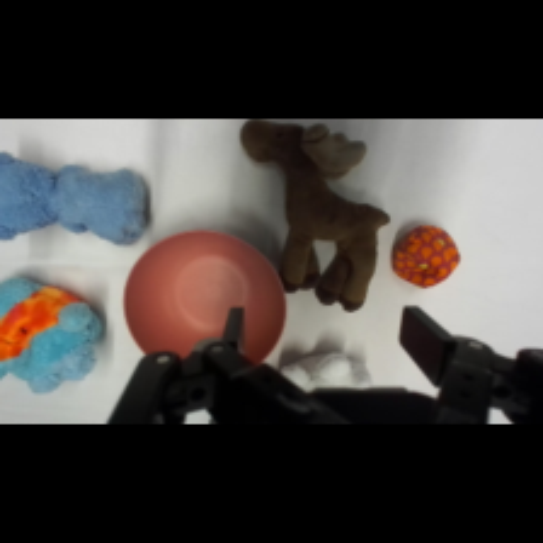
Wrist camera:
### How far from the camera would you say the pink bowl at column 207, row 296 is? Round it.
15 inches.

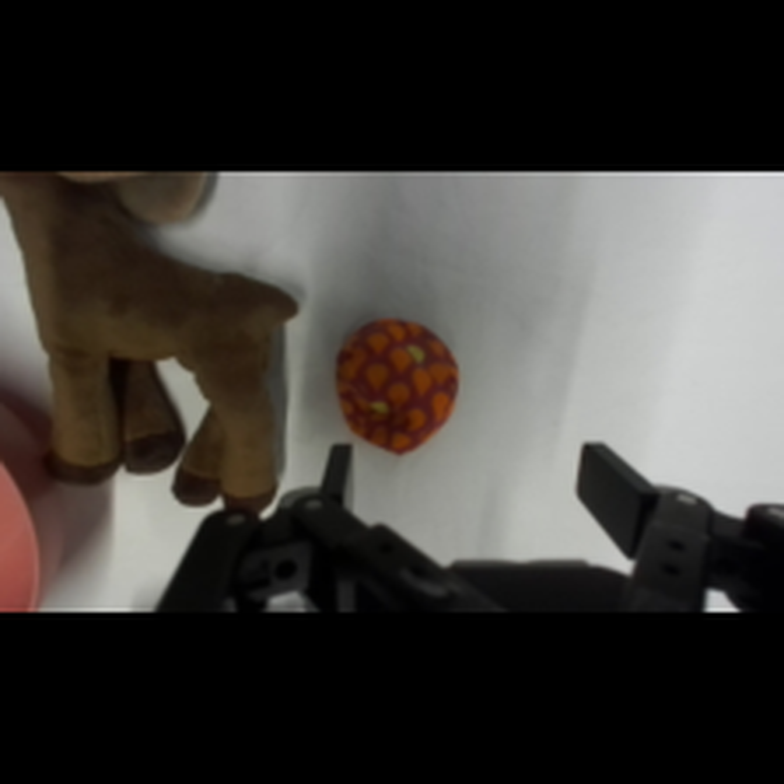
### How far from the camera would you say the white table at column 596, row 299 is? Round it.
10 inches.

